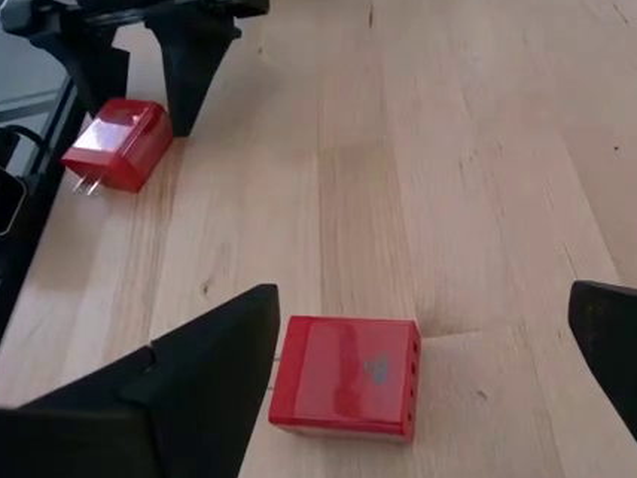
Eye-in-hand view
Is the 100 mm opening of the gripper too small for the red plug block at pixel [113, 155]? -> No
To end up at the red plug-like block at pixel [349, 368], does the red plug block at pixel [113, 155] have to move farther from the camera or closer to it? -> Closer
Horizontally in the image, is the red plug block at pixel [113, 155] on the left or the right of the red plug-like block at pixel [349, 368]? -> Left
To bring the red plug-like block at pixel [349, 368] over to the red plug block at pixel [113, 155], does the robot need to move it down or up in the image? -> Up
